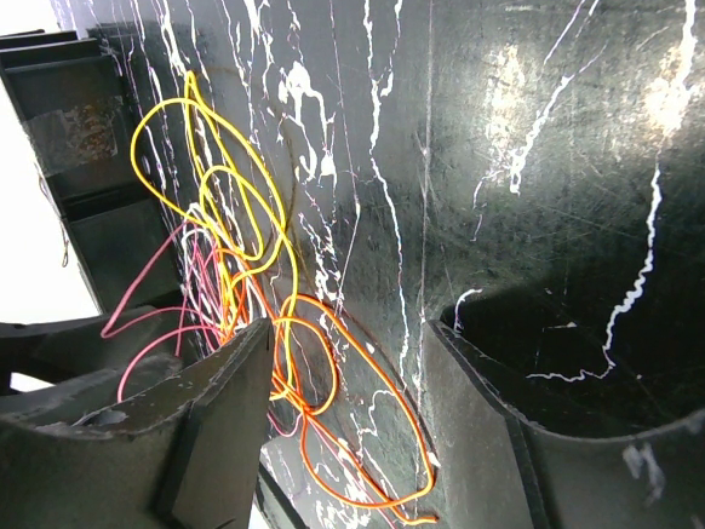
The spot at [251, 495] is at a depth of 4.6 inches.
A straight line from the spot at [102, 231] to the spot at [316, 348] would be 10.7 inches long.
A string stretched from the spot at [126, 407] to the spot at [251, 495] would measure 2.0 inches.
